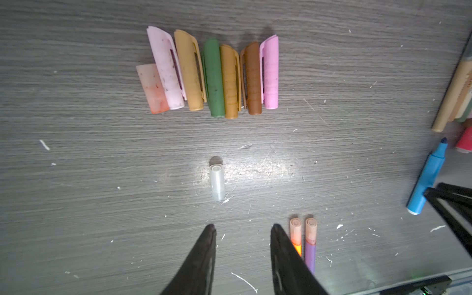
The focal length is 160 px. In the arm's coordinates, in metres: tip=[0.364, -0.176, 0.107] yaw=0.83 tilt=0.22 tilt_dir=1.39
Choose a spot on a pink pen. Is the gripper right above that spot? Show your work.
Pink pen: at (269, 46)
Where the gripper would land: (223, 158)
Offset right in the image ≈ 0.039 m
Offset up in the image ≈ 0.102 m
Image right, in the arm's axes = (cos(yaw), sin(yaw)) = (cos(0.83), sin(0.83)) = (0.675, 0.738)
Image up, in the arm's axes = (-sin(yaw), cos(yaw)) = (-0.738, 0.675)
Move = offset right * image right + offset up * image up = 0.039 * (0.675, 0.738) + 0.102 * (-0.738, 0.675) = (-0.049, 0.098) m
Goal = tip + move = (0.364, -0.176) + (-0.049, 0.098) = (0.315, -0.078) m
Distance to move = sqrt((-0.049)^2 + 0.098^2) = 0.110 m
Lined up (within 0.02 m)? 0.110 >= 0.02, so no
